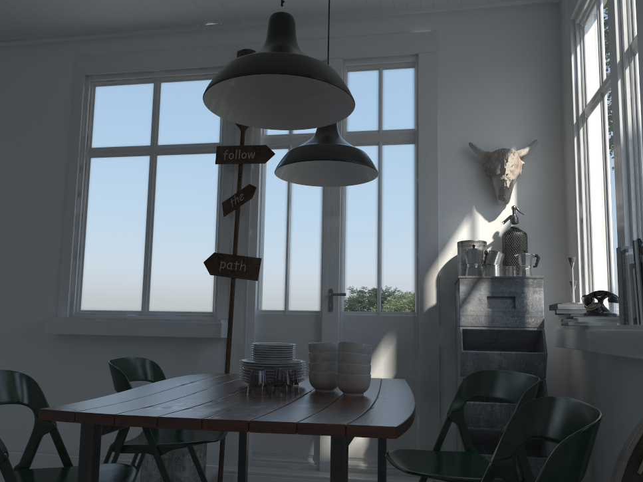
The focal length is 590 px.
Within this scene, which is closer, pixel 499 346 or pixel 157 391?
pixel 157 391

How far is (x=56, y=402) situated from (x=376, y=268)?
9.23 ft

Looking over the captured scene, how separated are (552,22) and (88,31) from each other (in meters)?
3.79

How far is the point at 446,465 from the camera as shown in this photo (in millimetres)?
2694

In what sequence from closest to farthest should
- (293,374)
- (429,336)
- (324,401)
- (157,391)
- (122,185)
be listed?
1. (324,401)
2. (157,391)
3. (429,336)
4. (122,185)
5. (293,374)

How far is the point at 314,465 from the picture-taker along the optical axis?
14.2 ft

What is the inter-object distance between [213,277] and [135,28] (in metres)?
2.24

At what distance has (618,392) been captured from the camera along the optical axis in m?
3.08

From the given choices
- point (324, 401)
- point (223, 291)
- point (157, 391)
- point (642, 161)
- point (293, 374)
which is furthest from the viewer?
point (293, 374)

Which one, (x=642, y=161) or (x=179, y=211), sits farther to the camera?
(x=179, y=211)

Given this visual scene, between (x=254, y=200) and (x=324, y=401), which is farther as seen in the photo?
(x=254, y=200)

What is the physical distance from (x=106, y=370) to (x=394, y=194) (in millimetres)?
2695

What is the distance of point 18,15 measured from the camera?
486 cm

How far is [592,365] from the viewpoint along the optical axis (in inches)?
141

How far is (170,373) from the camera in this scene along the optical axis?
461cm

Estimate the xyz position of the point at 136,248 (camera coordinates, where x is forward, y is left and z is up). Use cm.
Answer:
(489, 153, -6)

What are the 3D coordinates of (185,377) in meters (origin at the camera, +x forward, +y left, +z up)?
(2.94, 0.68, -0.68)

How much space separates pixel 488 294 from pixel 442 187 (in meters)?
1.09

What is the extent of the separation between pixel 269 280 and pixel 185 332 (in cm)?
75

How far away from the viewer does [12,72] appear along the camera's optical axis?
5.28 meters

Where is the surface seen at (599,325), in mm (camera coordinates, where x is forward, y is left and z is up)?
(2867, -1353, -411)

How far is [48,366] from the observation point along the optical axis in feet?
15.8

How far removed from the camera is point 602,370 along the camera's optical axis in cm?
337
